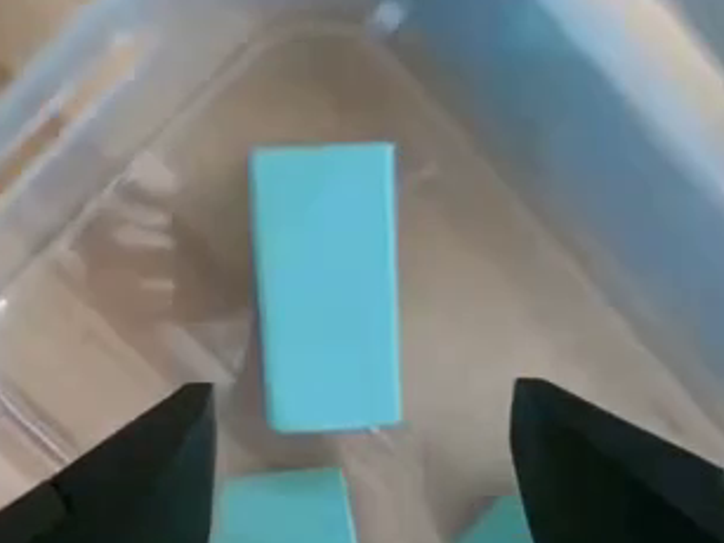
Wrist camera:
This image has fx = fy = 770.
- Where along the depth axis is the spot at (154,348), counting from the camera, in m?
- 0.182 m
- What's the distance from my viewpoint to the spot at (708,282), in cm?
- 19.0 cm
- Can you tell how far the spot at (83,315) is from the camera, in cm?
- 17.9 cm
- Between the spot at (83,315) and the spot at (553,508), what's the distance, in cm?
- 12.5 cm
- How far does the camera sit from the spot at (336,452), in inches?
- 7.6 in
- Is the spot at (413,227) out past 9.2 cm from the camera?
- yes
